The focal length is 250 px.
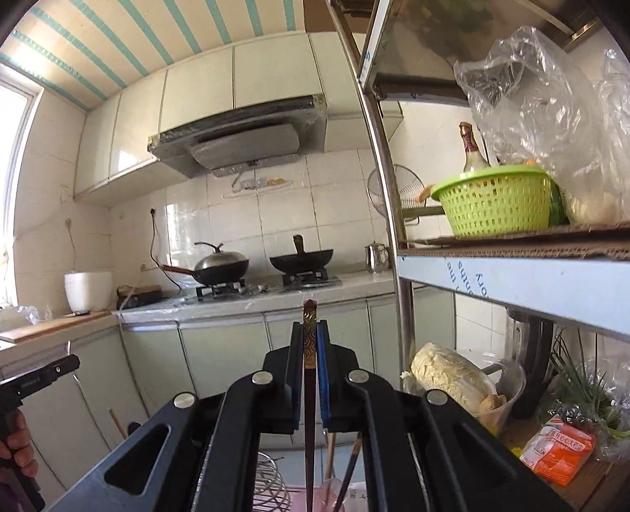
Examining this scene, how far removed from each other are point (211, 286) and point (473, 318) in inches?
47.25

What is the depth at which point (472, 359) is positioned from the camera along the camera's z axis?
1.376 ft

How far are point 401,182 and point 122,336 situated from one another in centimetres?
131.4

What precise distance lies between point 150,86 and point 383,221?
69.18 inches

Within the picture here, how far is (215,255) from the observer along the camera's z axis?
3.915ft

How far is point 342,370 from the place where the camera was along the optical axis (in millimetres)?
84

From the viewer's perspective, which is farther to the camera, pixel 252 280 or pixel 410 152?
pixel 252 280

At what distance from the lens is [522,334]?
36.2 cm

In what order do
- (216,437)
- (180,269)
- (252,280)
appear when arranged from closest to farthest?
(216,437) → (180,269) → (252,280)

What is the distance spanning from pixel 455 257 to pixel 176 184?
1723 mm

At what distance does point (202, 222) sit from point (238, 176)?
1.216 ft

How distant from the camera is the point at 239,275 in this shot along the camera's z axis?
48.56 inches

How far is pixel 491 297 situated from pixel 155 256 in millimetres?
1802

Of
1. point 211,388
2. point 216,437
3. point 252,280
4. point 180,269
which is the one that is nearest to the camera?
point 216,437

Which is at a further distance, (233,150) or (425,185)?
(233,150)

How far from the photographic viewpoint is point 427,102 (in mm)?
481

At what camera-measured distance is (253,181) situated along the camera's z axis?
149.3 centimetres

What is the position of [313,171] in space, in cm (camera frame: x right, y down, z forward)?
(-1.0, -52.5, 149.6)

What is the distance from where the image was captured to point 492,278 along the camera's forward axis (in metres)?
0.186

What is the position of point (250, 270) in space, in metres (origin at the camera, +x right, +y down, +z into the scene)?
(-0.390, 0.084, 1.491)

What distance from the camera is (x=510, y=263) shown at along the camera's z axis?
0.160 m

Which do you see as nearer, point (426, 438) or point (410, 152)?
point (426, 438)

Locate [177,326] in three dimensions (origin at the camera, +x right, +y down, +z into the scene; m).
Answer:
(-0.585, 0.293, 0.926)
